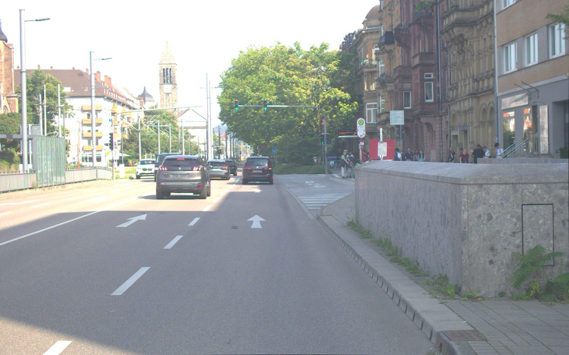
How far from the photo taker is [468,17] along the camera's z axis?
60671mm

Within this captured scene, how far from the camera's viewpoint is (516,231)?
33.0 feet

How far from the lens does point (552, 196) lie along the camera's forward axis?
33.0 ft

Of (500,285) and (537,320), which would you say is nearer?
(537,320)

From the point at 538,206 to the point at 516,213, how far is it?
0.22 m

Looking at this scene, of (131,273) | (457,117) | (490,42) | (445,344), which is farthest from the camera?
(457,117)

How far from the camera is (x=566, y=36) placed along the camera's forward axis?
151ft

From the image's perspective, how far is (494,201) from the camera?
10.0 m

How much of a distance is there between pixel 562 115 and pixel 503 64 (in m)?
11.6

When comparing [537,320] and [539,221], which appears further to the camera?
[539,221]

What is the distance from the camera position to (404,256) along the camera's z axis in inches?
569

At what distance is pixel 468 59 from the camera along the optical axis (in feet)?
211

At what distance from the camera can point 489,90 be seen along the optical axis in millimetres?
58973

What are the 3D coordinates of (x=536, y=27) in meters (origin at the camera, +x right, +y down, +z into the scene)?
(12.28, -7.08, 49.20)

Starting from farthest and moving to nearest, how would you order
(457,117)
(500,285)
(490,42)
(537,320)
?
(457,117) > (490,42) > (500,285) > (537,320)

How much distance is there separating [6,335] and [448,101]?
65.5 m

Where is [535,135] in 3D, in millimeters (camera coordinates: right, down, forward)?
(12617, -1884, 50547)

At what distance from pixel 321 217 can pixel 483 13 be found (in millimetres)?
37498

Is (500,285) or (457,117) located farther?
(457,117)

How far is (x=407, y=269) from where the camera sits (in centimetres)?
1307

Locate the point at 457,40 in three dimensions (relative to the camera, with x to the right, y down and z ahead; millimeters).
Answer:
(11011, -8407, 64115)

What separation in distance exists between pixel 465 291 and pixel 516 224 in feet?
2.74

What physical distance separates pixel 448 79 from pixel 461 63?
13.3 ft
